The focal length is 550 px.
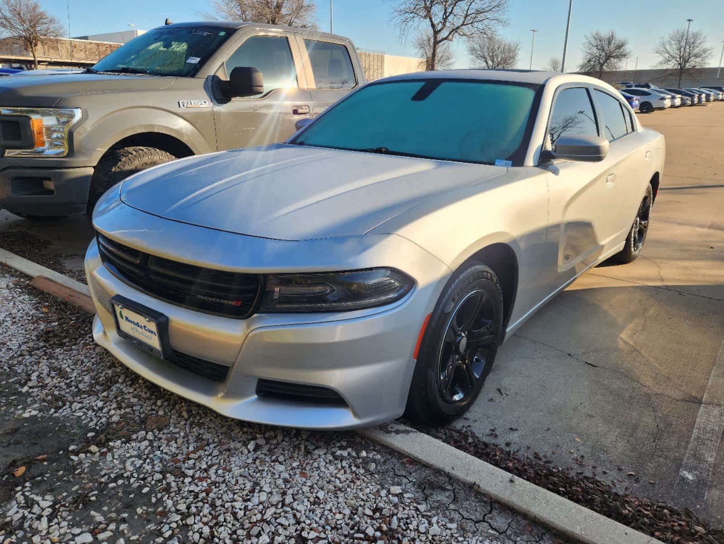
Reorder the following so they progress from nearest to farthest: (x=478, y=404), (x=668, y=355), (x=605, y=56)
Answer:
(x=478, y=404), (x=668, y=355), (x=605, y=56)

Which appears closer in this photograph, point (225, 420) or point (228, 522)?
point (228, 522)

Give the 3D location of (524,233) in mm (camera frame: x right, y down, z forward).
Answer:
(786, -185, 2668)

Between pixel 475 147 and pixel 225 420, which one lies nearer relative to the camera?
pixel 225 420

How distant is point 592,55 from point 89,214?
76.1 m

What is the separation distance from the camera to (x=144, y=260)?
2.23 meters

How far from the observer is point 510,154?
2.91m

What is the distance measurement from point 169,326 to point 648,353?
2.71 meters

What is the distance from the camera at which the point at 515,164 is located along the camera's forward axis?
2854 mm

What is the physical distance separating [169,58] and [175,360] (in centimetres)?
375

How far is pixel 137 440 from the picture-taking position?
228cm

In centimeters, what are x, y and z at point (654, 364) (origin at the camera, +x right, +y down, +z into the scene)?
(167, 53, 314)

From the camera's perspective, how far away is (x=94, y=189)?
4289 millimetres

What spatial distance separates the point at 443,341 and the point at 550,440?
0.71m

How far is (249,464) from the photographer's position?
2.15 metres

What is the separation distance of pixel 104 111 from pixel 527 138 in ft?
10.3

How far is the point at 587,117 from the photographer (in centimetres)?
371

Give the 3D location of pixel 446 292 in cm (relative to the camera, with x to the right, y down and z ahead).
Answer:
(34, 8, 221)

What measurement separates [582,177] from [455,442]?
1804mm

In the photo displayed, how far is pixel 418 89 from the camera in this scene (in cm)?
349

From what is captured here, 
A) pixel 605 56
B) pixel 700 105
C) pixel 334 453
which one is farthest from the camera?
pixel 605 56

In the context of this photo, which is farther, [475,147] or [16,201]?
[16,201]

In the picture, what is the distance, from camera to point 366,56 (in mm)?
52750
